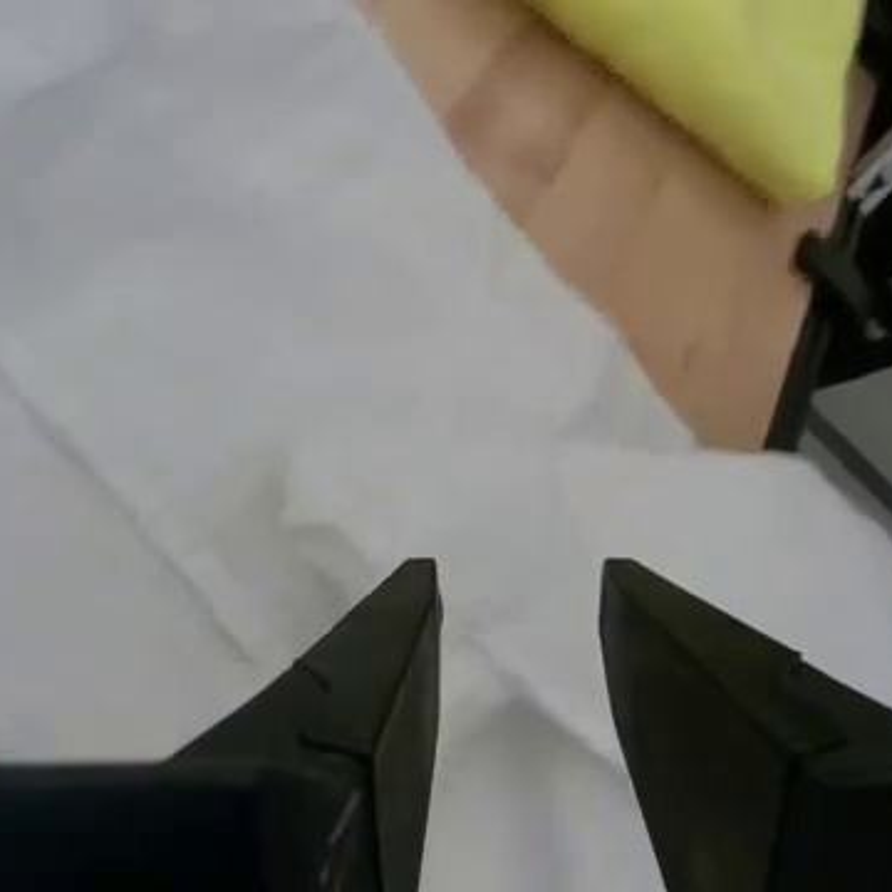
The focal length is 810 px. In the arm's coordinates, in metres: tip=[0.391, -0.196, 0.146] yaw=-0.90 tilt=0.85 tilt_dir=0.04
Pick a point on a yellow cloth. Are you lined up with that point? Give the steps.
Yellow cloth: pixel (734, 63)
Going straight down, the gripper lands at: (212, 651)
Gap right in the picture ≈ 0.195 m
Gap up in the picture ≈ 0.260 m
Picture right, in the arm's axes = (cos(yaw), sin(yaw)) = (cos(-0.90), sin(-0.90)) = (0.622, -0.783)
Picture up, in the arm's axes = (-sin(yaw), cos(yaw)) = (0.783, 0.622)
Move = gap right * picture right + gap up * picture up = 0.195 * (0.622, -0.783) + 0.260 * (0.783, 0.622) = (0.325, 0.009) m
Target = tip + move = (0.391, -0.196) + (0.325, 0.009) = (0.716, -0.187) m
Distance to move = sqrt(0.325^2 + 0.009^2) = 0.325 m
Lined up (within 0.02 m)? 0.325 >= 0.02, so no
